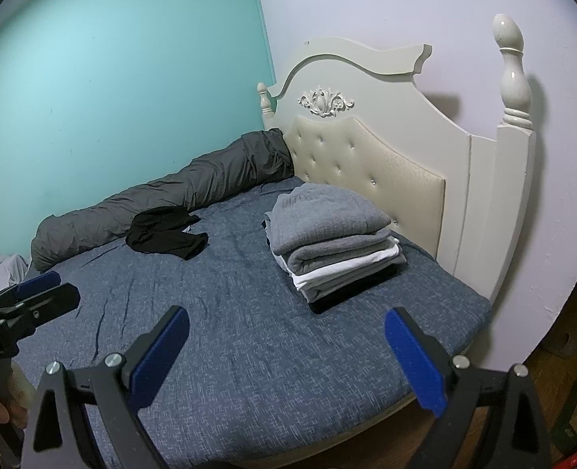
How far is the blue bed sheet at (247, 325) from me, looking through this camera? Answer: Depth: 526 mm.
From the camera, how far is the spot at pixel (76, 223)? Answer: 1032 mm, roughly.
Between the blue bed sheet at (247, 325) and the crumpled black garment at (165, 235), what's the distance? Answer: Looks like 617 mm.
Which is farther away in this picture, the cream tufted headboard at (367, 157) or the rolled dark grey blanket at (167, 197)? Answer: It would be the rolled dark grey blanket.
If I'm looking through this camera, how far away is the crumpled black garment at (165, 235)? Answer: Somewhere near 936 mm.
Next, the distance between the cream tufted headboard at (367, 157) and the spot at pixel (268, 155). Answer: Around 589 mm, point to point.
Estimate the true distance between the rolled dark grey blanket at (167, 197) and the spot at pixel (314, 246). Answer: About 934 mm apart.
